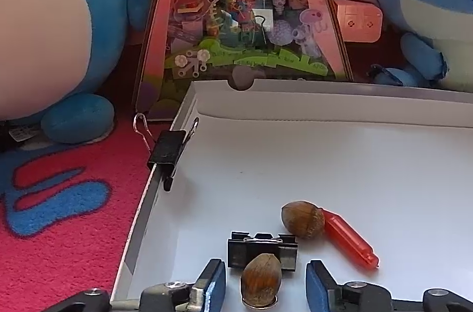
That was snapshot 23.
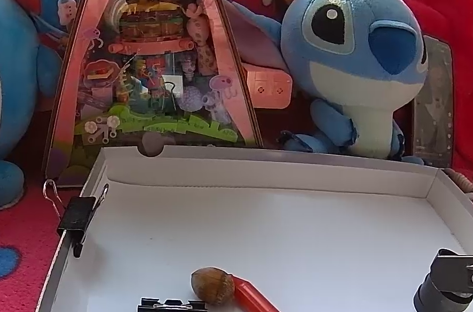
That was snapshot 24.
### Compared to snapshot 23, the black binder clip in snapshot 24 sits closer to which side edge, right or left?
Left

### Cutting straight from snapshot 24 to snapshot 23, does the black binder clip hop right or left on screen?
Right

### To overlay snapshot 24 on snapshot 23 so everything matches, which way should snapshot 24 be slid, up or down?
Up

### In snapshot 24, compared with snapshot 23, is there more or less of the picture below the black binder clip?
Less

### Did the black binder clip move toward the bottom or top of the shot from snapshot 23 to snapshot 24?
Bottom

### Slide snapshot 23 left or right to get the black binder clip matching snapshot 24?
Left

